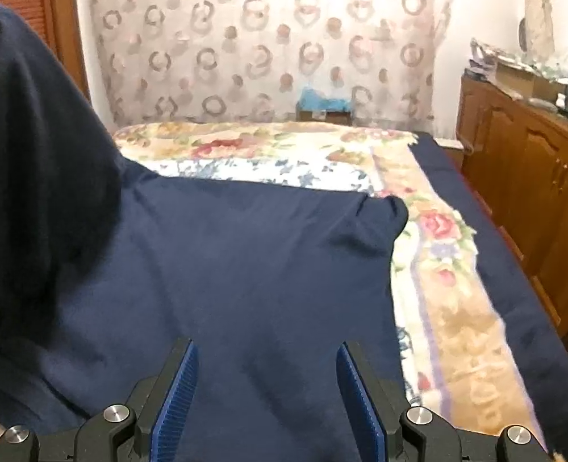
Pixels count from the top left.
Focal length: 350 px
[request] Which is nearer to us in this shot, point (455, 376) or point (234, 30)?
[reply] point (455, 376)
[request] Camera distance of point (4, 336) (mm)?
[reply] 177 mm
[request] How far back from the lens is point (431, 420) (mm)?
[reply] 70 mm
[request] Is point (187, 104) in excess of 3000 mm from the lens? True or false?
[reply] false
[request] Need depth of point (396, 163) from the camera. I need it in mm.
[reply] 1179 mm
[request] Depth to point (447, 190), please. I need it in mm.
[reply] 997 mm
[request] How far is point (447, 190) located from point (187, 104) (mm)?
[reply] 1762 mm
